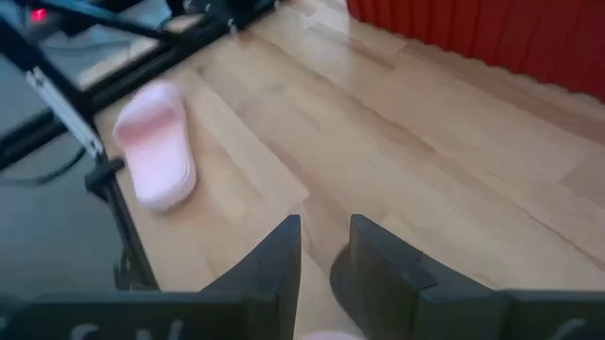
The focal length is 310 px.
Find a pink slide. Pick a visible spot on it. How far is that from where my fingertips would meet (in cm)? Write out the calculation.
Where the fingertips would meet: pixel (329, 223), depth ~ 10.9 cm
Pink slide: pixel (149, 128), depth ~ 43.9 cm
Ahead = object depth - fingertip depth = 43.9 - 10.9 = 33.0 cm
Right of the fingertips ~ -22.7 cm
Down from the fingertips ~ -8.0 cm
Distance = sqrt(ahead**2 + right**2 + down**2) = sqrt(33.0**2 + (-22.7)**2 + (-8.0)**2) = 40.8 cm
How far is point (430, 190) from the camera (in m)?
0.324
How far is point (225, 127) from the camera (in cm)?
45.6
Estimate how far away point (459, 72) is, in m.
0.408
